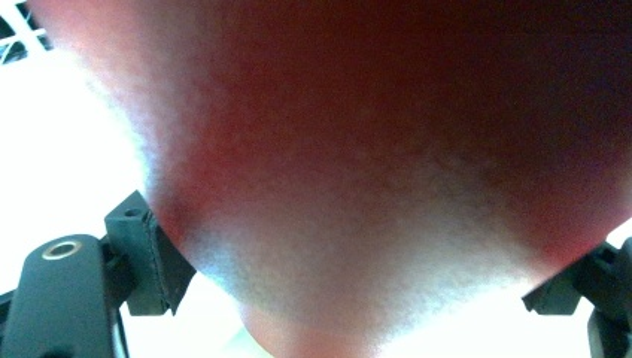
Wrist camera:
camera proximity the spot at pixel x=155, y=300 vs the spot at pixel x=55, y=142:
the spot at pixel x=155, y=300
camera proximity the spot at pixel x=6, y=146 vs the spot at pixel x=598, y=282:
the spot at pixel x=598, y=282
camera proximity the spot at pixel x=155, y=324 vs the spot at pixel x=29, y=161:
the spot at pixel x=155, y=324
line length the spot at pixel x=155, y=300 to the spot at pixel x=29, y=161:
220 mm
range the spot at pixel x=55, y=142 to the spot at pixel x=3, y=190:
46 mm
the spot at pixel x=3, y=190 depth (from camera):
203 mm
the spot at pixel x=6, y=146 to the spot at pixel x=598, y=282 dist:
328 mm
